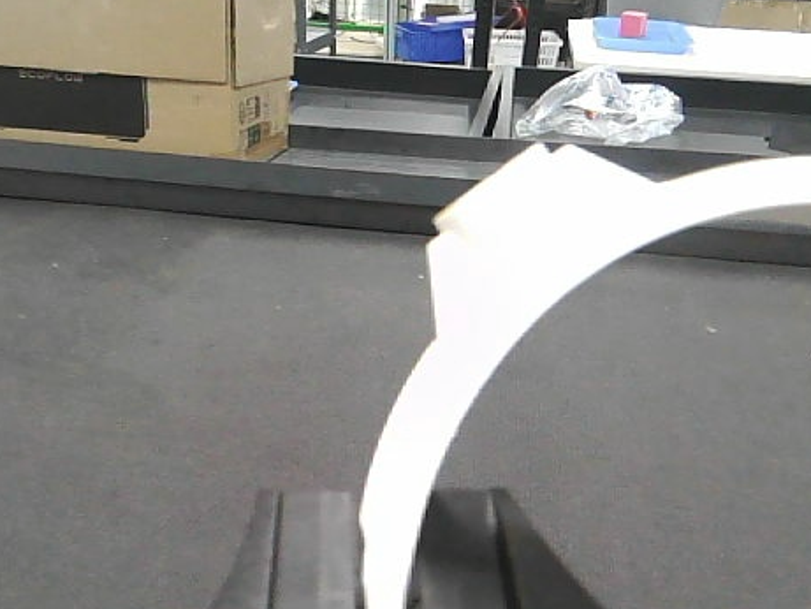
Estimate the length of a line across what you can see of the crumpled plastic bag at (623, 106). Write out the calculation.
Actual size ≈ 28.1 cm
Endpoints: (537, 100), (683, 111)
Size in pixels = √((683 - 537)² + (111 - 100)²) = 146 px
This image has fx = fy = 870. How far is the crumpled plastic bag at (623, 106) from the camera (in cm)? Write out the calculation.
Distance = focal length × actual size / size in pixels = 870 × 28.1 / 146 = 167.4 cm
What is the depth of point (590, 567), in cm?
58.4
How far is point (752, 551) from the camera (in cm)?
60.8
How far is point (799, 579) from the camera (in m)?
0.59
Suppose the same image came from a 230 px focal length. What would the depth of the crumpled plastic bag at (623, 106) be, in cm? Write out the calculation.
Distance = focal length × actual size / size in pixels = 230 × 28.1 / 146 = 44.3 cm
